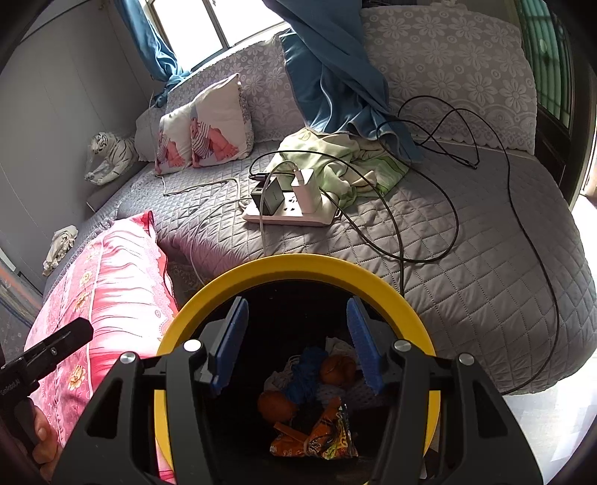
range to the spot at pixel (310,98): 60.2 centimetres
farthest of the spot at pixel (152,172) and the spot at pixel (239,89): the spot at pixel (152,172)
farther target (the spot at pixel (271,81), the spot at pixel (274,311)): the spot at pixel (271,81)
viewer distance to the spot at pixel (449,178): 40.2 centimetres
